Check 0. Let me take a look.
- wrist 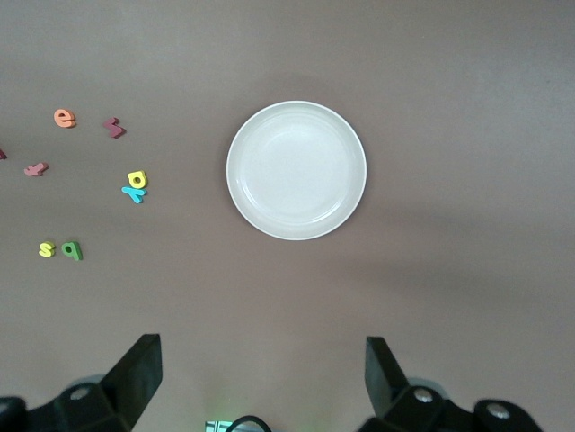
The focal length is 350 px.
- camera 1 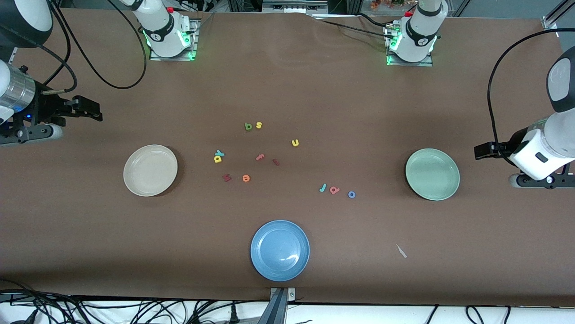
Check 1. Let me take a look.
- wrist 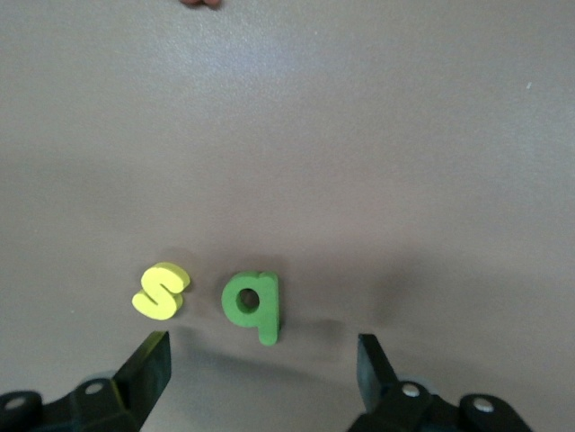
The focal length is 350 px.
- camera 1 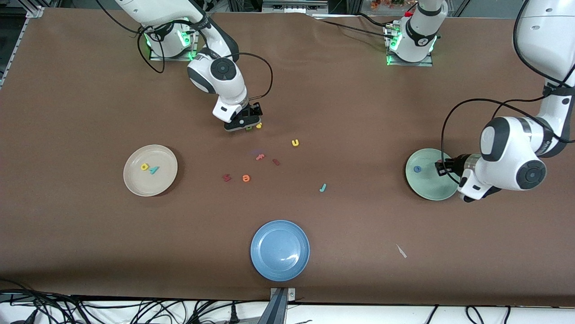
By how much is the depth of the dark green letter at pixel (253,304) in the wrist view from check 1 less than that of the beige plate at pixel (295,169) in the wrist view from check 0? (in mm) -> 353 mm
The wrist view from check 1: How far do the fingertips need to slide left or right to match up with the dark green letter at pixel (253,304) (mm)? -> left 6 mm
